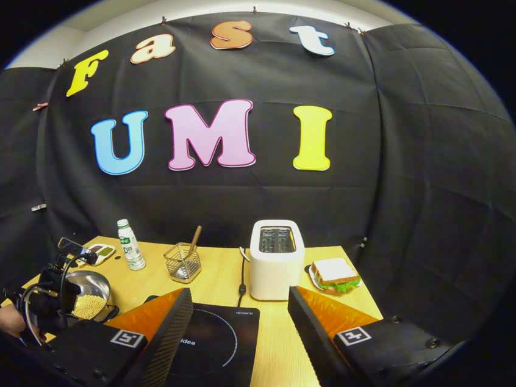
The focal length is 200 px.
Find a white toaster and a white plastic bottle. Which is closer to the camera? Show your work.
White toaster: at (277, 241), depth ≈ 46.2 cm
White plastic bottle: at (133, 258), depth ≈ 57.1 cm
Compare the depths: 46.2 < 57.1
Answer: white toaster
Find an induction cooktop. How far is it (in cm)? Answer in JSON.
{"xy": [207, 350], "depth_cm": 25.7}
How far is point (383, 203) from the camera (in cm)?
73.0
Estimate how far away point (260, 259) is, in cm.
39.6
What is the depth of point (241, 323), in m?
0.326
